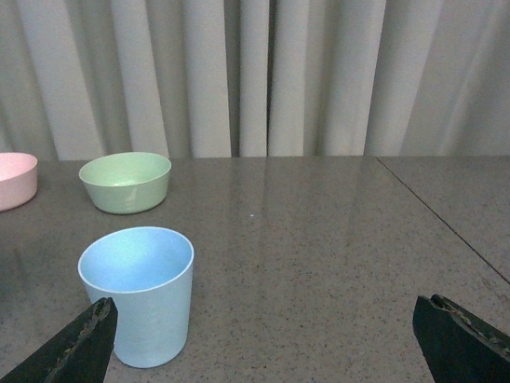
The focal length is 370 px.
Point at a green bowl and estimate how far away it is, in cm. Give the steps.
Pixel: (127, 191)
Endpoints: (83, 183), (167, 183)
Size in pixels = 167 − 83 = 84 px
Real size ≈ 10.4 cm
Depth = focal length × real size / size in pixels = 370 × 10.4 / 84 = 45.8 cm
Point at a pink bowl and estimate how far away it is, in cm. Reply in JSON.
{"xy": [13, 186], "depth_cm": 47.0}
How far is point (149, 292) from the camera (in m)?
0.221
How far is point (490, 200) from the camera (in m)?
0.497
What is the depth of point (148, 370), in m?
0.270
